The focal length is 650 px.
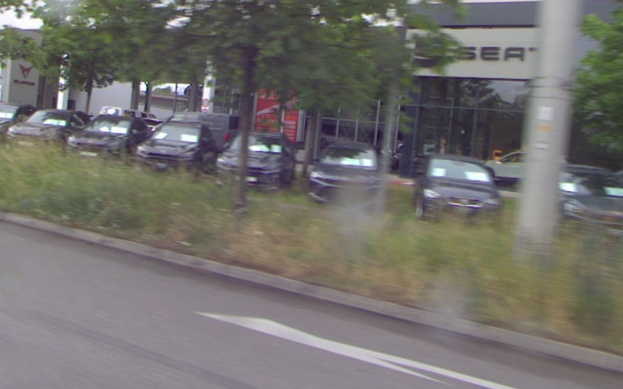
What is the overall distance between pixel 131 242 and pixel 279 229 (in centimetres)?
222

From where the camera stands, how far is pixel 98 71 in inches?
922

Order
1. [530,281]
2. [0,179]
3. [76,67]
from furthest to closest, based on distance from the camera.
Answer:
1. [76,67]
2. [0,179]
3. [530,281]

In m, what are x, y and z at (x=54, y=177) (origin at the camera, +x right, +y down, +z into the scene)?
(-4.16, -0.25, 10.15)

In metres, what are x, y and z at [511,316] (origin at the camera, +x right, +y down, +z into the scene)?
(2.12, 1.25, 7.36)

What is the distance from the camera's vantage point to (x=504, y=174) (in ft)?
94.2

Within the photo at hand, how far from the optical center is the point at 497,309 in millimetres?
7567

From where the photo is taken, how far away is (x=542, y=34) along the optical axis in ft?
27.5

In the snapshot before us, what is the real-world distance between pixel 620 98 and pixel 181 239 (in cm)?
1096

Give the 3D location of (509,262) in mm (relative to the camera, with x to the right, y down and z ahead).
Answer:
(2341, 783, 8220)

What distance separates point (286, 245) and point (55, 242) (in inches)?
131

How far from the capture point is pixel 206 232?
9.15 meters

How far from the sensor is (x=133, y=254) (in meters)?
8.90

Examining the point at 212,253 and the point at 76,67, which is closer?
the point at 212,253

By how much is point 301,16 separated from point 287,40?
67 cm

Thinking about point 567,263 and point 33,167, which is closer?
point 567,263

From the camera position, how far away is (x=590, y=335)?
6.90 meters

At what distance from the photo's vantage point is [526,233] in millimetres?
7577

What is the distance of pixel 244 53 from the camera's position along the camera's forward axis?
10.3m

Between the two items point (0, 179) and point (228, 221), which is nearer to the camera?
point (228, 221)

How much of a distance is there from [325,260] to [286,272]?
54 centimetres

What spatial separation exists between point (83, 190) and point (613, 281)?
7766 millimetres

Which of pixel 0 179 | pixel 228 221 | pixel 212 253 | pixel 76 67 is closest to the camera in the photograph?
pixel 212 253
